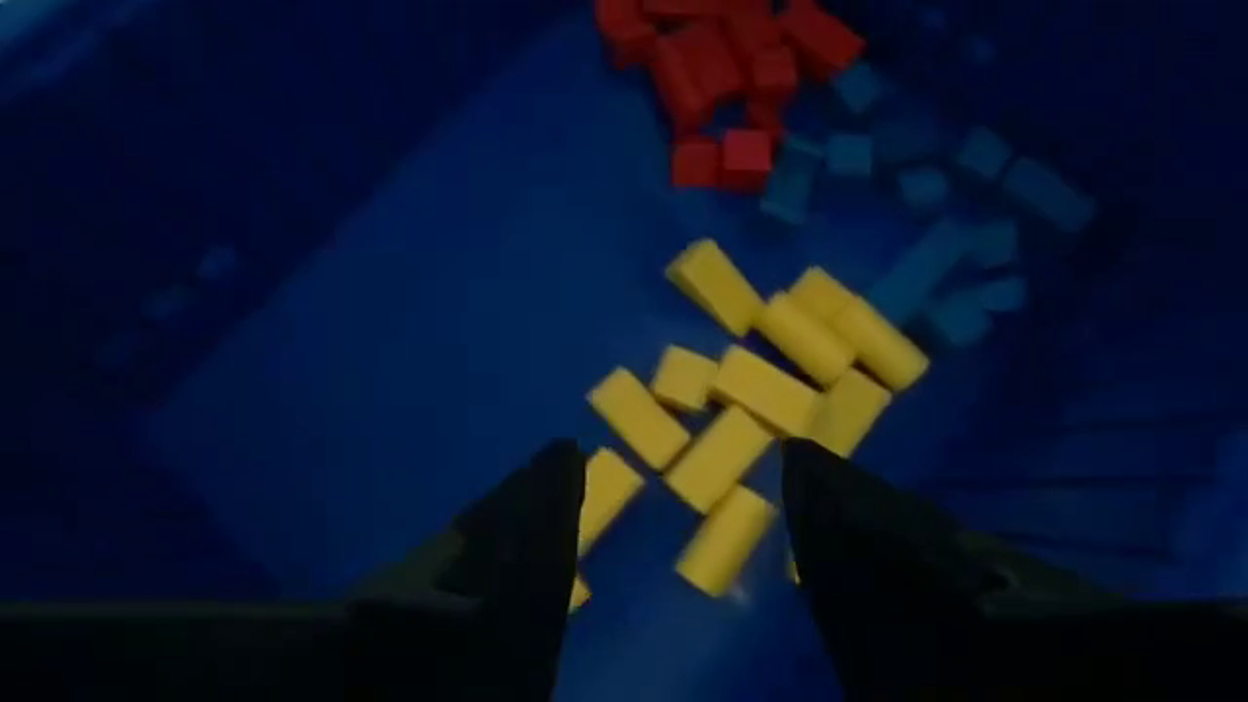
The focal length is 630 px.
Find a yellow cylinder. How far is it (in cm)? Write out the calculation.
Position in the image: (816, 350)
Edge pixels: (764, 307), (843, 371)
Apparent span = sqrt((843 - 764)^2 + (371 - 307)^2) = 102 px
Real span ≈ 6.1 cm
Depth = focal length * real span / apparent span = 630 * 6.1 / 102 = 37.7 cm
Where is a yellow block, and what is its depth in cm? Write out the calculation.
Position in the image: (648, 428)
Edge pixels: (602, 380), (674, 455)
Apparent span = sqrt((674 - 602)^2 + (455 - 380)^2) = 104 px
Real span ≈ 6.2 cm
Depth = focal length * real span / apparent span = 630 * 6.2 / 104 = 37.6 cm
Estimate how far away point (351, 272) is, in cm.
40.0
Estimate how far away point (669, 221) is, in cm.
42.5
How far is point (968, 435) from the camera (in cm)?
39.0
